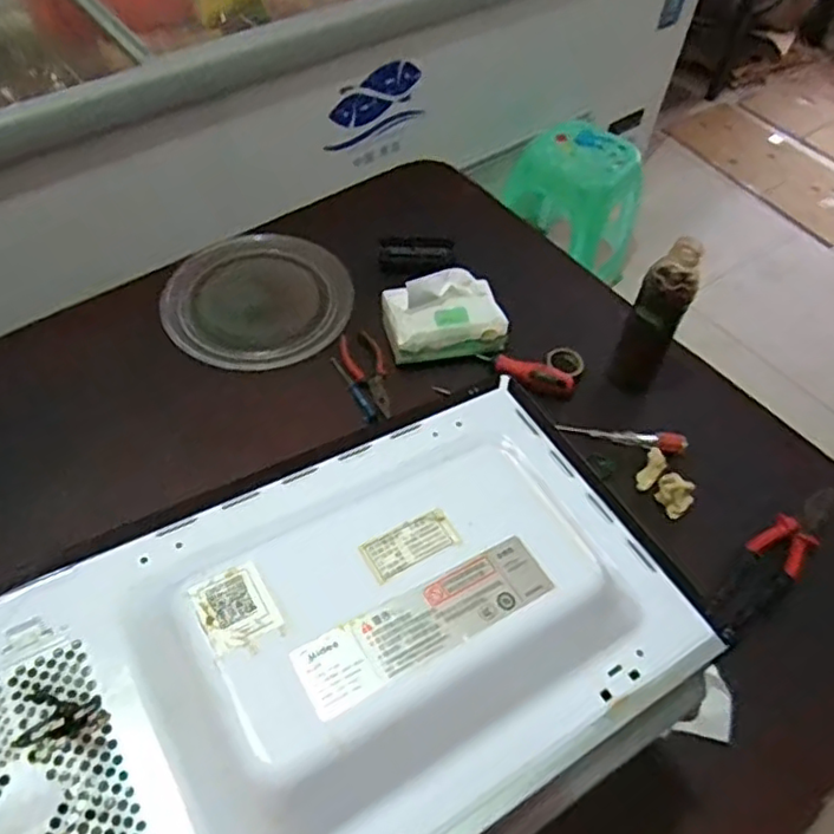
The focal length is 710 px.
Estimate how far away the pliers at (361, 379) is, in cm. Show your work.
Opposite edges: (343, 333), (390, 415)
Real size across the view ≈ 11.8 cm
Size in the image = sqrt((390 - 343)^2 + (415 - 333)^2) = 95 px
Distance = focal length * real size / size in the image = 710 * 11.8 / 95 = 88.2 cm
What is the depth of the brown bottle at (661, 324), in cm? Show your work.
Opposite edges: (694, 239), (619, 388)
Real size across the view ≈ 19.7 cm
Size in the image = sqrt((694 - 619)^2 + (388 - 239)^2) = 167 px
Distance = focal length * real size / size in the image = 710 * 19.7 / 167 = 83.8 cm
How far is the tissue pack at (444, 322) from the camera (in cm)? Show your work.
Opposite edges: (382, 320), (509, 321)
Real size across the view ≈ 16.1 cm
Size in the image = sqrt((509 - 382)^2 + (321 - 320)^2) = 127 px
Distance = focal length * real size / size in the image = 710 * 16.1 / 127 = 90.0 cm
